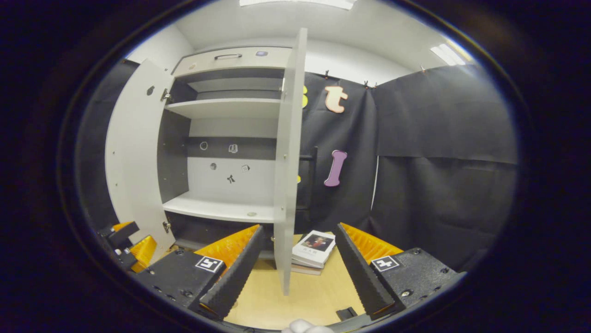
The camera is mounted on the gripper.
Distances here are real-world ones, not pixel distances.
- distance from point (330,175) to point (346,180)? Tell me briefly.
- Somewhere around 12.8 centimetres.
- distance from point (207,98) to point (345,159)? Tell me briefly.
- Somewhere around 98.3 centimetres.
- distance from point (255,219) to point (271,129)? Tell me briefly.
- Somewhere around 46.4 centimetres.
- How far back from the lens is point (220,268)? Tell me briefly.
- It's about 6.1 centimetres away.
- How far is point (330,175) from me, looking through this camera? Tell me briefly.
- Depth: 100.9 centimetres.
